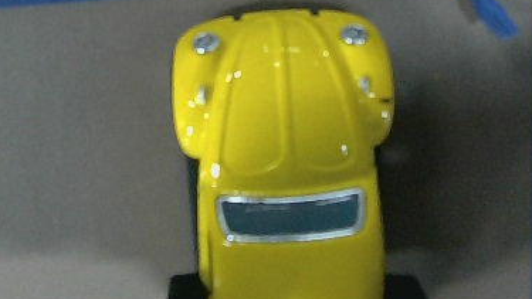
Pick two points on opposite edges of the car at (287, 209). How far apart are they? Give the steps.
Actual size ~ 3.8 cm
Edges: (196, 209), (380, 209)
Size in pixels = 380 - 196 = 184 px
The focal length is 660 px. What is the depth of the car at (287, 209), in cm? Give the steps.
Depth = focal length * actual size / size in pixels = 660 * 3.8 / 184 = 13.6 cm
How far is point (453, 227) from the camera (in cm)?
17.1
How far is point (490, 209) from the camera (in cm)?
17.0
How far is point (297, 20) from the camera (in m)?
0.142
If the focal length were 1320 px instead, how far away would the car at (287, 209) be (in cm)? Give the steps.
Depth = focal length * actual size / size in pixels = 1320 * 3.8 / 184 = 27.3 cm
